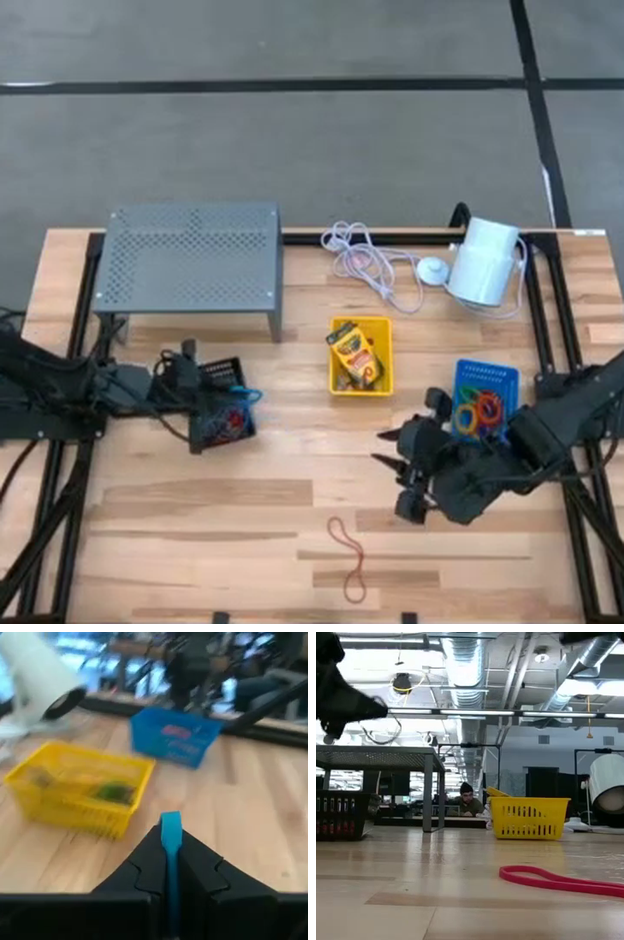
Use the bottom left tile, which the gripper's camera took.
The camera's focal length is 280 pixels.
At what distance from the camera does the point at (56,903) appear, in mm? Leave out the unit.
34

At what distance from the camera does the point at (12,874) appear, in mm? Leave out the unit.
263

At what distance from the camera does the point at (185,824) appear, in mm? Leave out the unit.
364

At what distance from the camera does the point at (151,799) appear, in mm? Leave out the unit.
400

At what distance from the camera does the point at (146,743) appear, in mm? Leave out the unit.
495

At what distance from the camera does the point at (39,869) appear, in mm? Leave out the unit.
273

